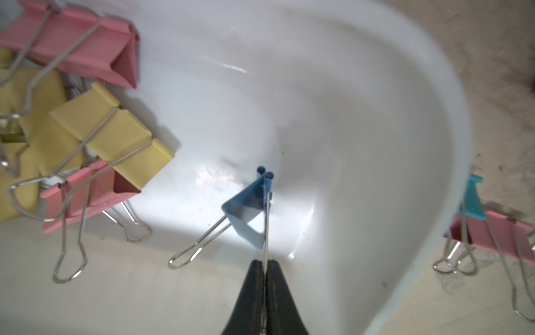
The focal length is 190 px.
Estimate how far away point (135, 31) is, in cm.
9.0
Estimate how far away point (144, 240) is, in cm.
13.7
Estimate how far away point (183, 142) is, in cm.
11.5
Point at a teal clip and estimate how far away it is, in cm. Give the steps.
Position in the image: (473, 200)
Opposite edges: (471, 174), (475, 218)
Apparent span = √((475 - 471)² + (218 - 174)²) = 44 px
Actual span ≈ 2.6 cm
Distance from the camera = focal length · actual span / apparent span = 190 · 2.6 / 44 = 11.2 cm
